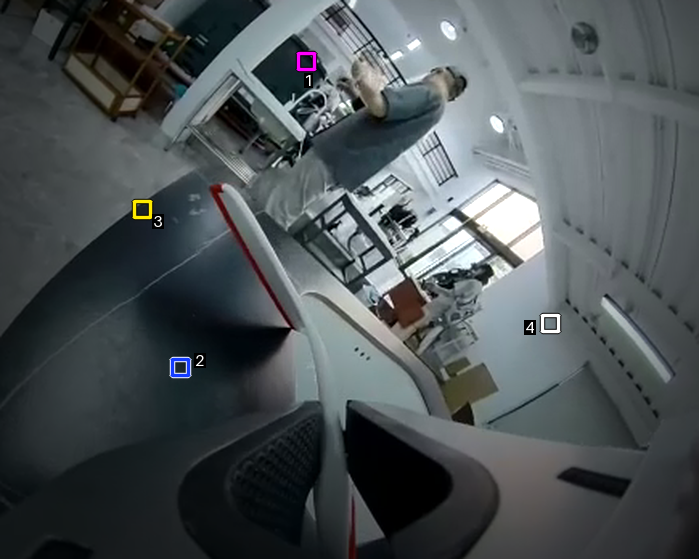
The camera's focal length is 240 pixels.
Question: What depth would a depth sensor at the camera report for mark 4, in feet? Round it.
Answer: Roughly 12 ft

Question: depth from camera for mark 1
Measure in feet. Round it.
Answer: Roughly 5 ft

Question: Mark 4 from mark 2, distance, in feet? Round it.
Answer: Roughly 17 ft

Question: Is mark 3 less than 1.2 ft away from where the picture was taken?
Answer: Yep

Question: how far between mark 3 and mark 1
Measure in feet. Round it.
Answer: Roughly 8 ft

